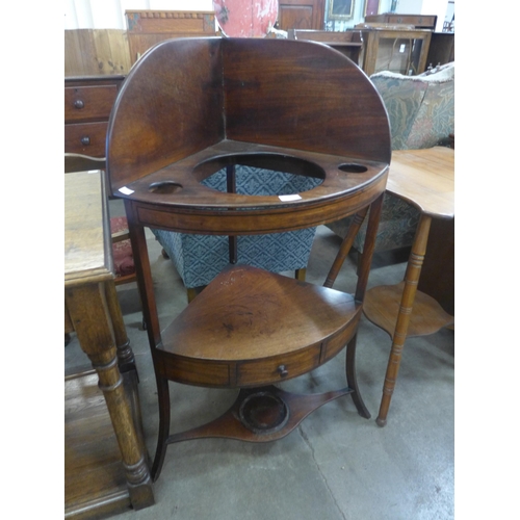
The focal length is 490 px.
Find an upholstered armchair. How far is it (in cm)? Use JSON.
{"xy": [409, 133], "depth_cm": 179.2}
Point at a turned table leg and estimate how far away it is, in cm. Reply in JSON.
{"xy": [109, 375], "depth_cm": 102.9}
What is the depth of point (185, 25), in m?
2.416
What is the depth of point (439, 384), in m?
1.614
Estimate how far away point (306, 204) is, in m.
0.945
